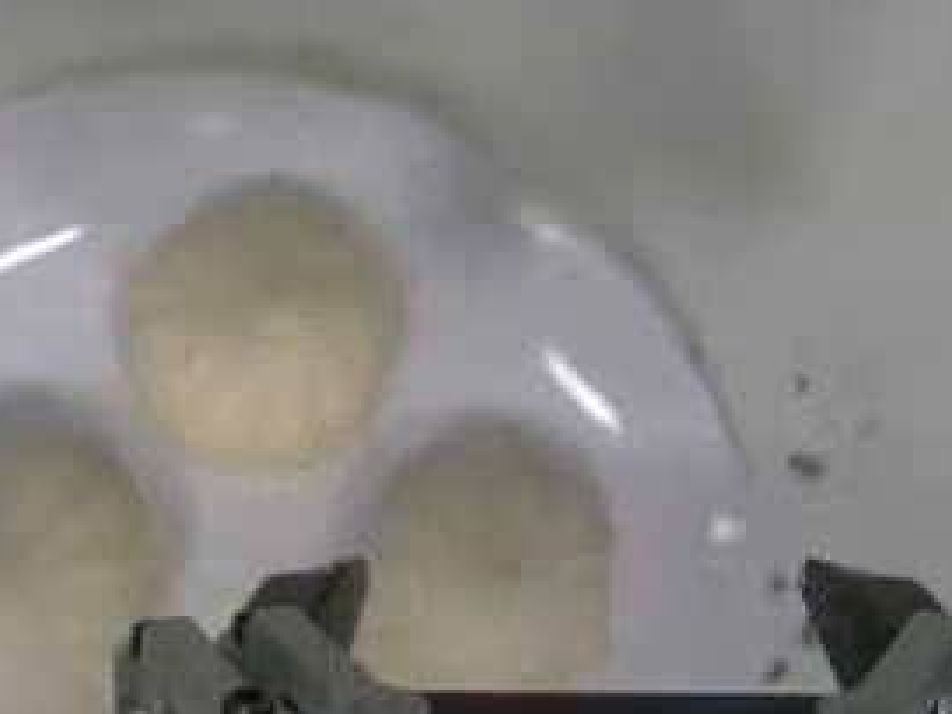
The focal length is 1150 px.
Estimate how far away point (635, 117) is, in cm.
38.6
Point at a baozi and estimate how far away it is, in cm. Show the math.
Pixel: (495, 540)
Opposite edges: (379, 554), (610, 554)
Size in pixels = 610 - 379 = 231 px
Real size ~ 7.1 cm
Depth = focal length * real size / size in pixels = 1150 * 7.1 / 231 = 35.3 cm
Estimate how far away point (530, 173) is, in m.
0.36
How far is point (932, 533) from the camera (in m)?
0.39
